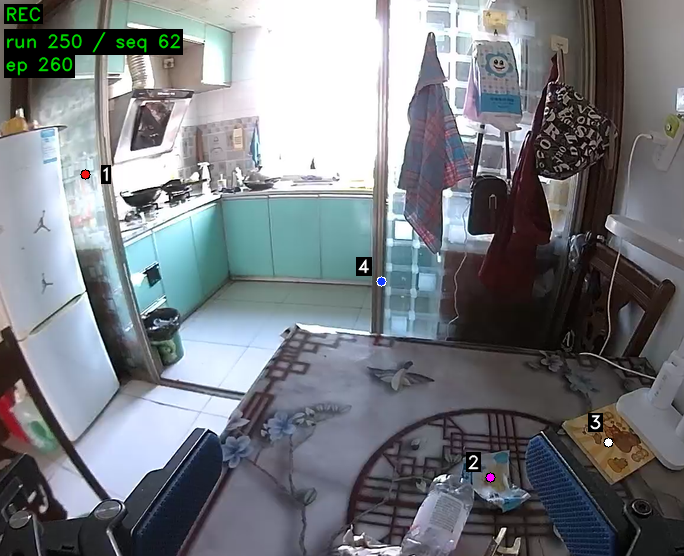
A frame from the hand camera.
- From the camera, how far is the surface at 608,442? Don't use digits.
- forty-four centimetres
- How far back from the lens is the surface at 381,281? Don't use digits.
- one hundred twenty-nine centimetres
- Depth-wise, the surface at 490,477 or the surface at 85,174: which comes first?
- the surface at 490,477
